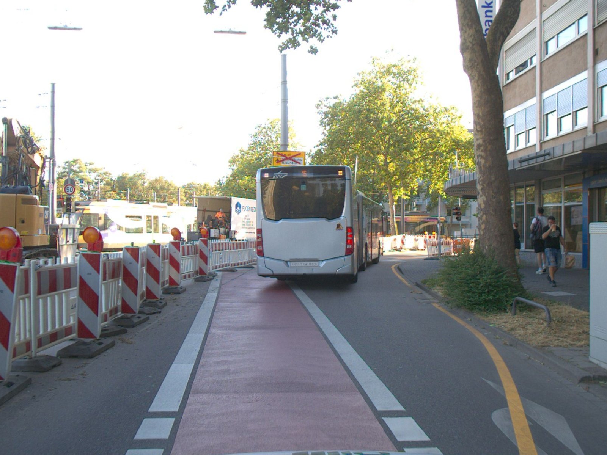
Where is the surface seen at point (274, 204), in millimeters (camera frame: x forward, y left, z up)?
(15152, 722, 552)

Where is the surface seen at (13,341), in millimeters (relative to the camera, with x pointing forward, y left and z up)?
(5568, 2625, -978)

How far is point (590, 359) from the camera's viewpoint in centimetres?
698

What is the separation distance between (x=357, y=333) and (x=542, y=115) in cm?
1634

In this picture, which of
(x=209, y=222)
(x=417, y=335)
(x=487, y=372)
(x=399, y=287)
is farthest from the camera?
(x=209, y=222)

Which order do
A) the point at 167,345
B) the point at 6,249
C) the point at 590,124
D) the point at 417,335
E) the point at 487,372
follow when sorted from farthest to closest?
the point at 590,124 → the point at 6,249 → the point at 417,335 → the point at 167,345 → the point at 487,372

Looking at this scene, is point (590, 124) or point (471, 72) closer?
point (471, 72)

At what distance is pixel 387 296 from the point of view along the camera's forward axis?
561 inches

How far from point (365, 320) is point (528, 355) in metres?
3.33

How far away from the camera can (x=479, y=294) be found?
36.5 feet

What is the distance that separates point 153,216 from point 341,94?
18288 millimetres

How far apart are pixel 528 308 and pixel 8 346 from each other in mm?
8603

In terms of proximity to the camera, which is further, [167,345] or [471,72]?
[471,72]

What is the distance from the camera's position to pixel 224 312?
1127cm

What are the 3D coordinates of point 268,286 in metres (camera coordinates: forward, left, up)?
(16.58, 0.95, -1.52)

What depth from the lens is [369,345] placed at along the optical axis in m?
8.22

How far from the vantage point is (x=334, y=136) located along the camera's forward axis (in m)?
45.6

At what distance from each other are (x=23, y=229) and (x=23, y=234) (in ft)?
0.42

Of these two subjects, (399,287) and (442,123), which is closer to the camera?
(399,287)

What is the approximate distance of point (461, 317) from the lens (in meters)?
11.0

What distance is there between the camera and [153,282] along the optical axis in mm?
11609

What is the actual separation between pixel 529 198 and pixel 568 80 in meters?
4.38

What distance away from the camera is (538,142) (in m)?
22.6
